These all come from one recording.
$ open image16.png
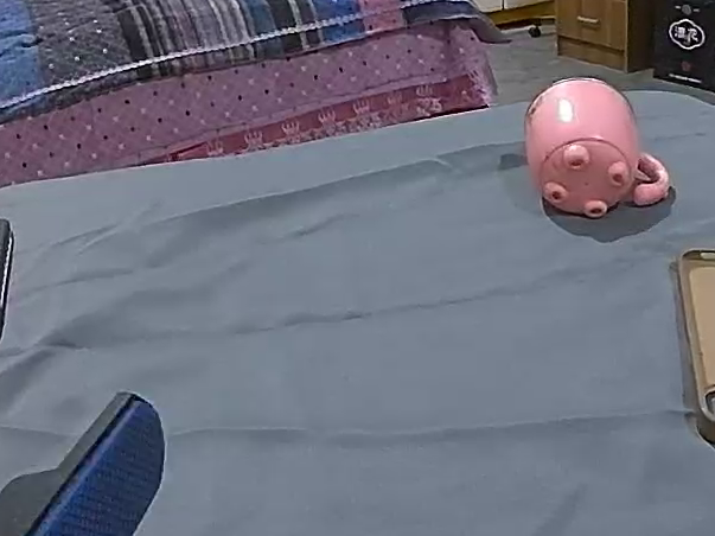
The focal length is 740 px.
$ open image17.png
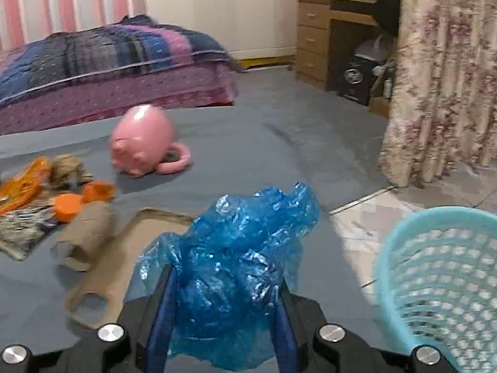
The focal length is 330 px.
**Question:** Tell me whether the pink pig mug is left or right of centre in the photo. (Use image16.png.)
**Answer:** Right.

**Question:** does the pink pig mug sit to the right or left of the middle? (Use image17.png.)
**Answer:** Left.

